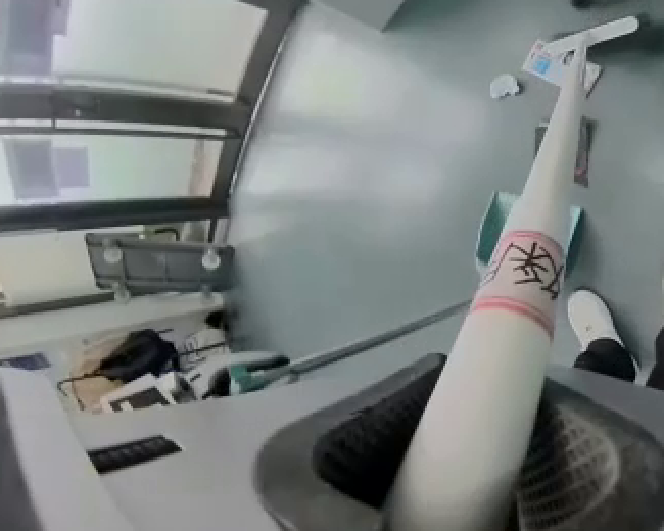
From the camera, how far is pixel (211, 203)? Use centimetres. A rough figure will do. 254 centimetres.
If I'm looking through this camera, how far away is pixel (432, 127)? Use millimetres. 912 millimetres.
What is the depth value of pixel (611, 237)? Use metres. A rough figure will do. 0.52 metres.
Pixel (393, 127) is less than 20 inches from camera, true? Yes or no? No.
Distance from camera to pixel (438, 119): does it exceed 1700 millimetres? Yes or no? No.
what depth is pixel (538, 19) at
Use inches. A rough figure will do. 21 inches.
